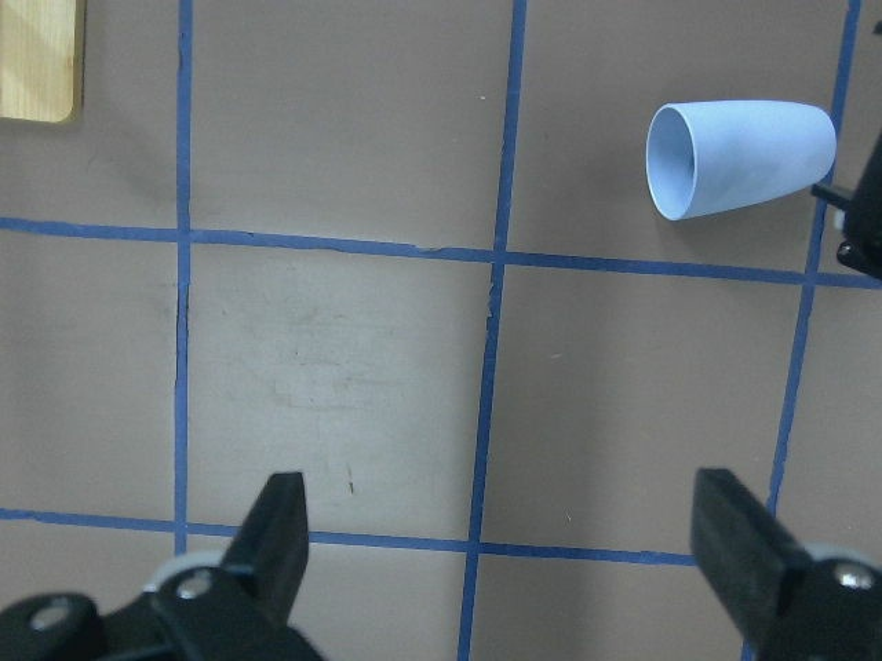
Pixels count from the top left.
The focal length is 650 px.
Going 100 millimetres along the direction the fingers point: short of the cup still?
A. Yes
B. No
A
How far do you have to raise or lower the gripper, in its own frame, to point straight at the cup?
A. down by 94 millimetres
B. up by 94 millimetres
B
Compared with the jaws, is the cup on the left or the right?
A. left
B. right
B
